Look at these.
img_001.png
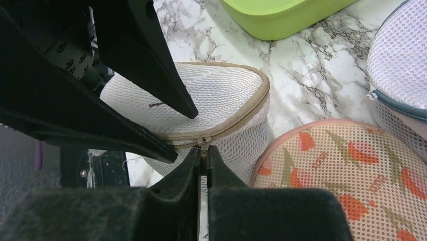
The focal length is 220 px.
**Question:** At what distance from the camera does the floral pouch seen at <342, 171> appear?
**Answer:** 21.7 centimetres

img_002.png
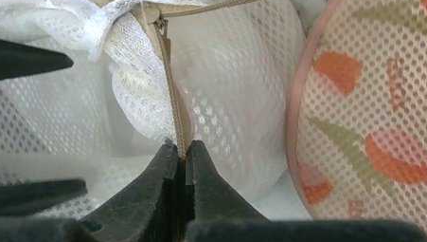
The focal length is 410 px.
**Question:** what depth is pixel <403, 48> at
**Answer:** 16.7 centimetres

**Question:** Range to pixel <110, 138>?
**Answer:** 22.8 centimetres

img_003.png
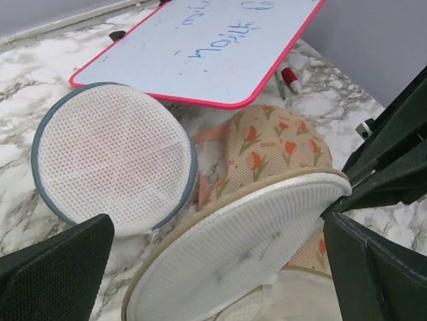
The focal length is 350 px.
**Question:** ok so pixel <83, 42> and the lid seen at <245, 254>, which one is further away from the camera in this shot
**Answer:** pixel <83, 42>

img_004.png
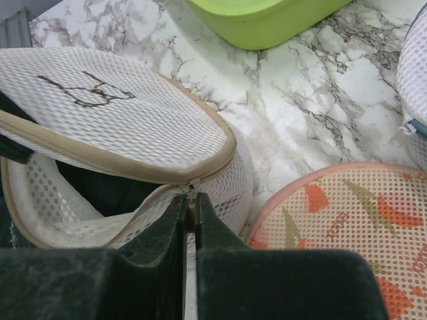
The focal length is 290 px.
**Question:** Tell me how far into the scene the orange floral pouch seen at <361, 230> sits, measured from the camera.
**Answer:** 20.4 centimetres

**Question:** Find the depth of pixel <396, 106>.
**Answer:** 27.3 centimetres

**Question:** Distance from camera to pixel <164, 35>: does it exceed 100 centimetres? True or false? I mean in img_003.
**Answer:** false

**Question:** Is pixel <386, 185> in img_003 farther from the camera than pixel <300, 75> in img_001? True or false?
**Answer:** false

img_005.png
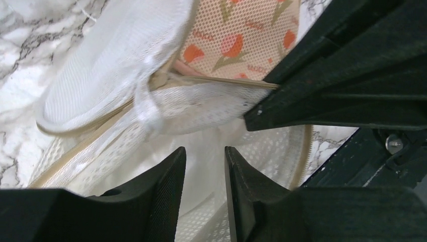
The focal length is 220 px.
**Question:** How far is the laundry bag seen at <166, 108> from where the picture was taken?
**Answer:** 10.9 centimetres

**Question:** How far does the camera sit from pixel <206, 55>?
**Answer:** 21.2 centimetres

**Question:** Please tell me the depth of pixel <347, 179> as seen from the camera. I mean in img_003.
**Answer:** 21.4 centimetres

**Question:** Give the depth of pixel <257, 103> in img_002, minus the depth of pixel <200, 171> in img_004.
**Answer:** 4.6 centimetres

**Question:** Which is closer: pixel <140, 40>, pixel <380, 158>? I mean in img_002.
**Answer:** pixel <140, 40>

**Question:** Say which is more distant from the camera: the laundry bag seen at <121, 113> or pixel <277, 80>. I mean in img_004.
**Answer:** pixel <277, 80>

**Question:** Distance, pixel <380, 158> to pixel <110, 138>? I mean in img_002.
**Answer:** 13.9 centimetres

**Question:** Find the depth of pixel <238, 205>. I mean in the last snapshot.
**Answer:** 9.1 centimetres

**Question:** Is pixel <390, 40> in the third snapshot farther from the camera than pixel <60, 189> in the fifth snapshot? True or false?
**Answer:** true

